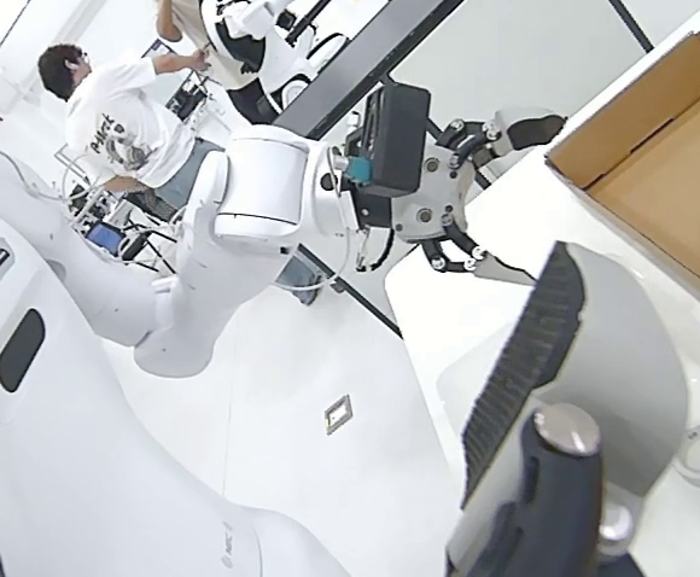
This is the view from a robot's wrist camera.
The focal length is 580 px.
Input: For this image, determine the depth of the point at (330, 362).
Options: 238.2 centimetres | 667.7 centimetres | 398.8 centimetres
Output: 238.2 centimetres
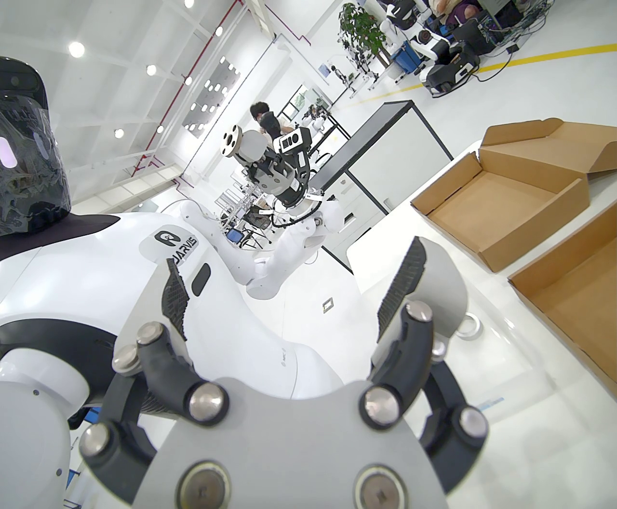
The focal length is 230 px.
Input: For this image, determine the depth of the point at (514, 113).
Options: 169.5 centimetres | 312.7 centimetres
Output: 169.5 centimetres
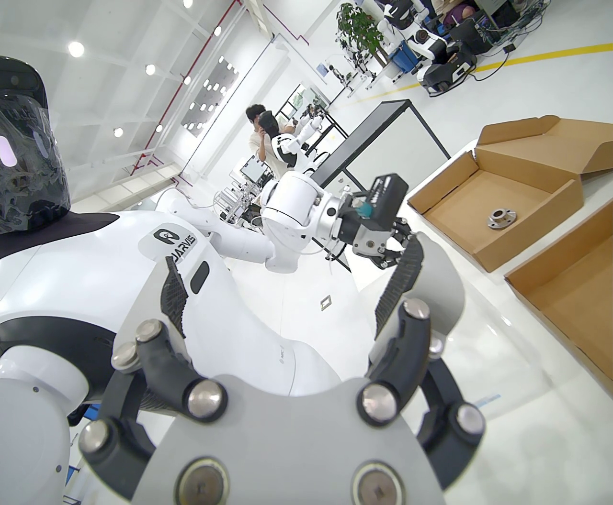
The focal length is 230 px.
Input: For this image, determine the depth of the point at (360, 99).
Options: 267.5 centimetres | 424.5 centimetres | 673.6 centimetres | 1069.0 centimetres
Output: 424.5 centimetres
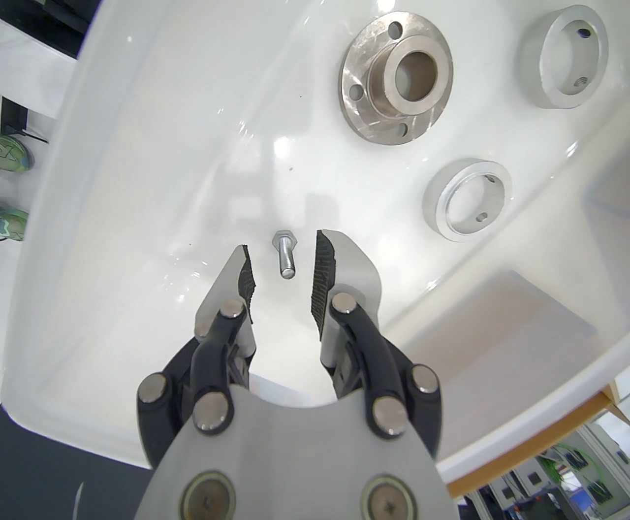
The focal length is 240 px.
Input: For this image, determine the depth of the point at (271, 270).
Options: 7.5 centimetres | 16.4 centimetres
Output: 16.4 centimetres
